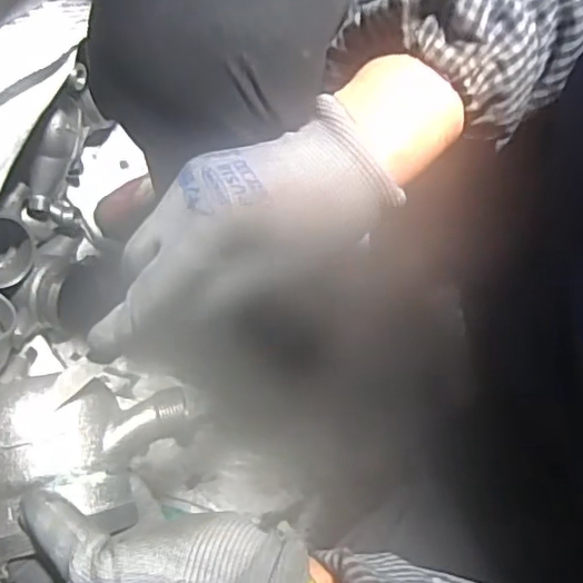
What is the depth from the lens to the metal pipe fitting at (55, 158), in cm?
74.0
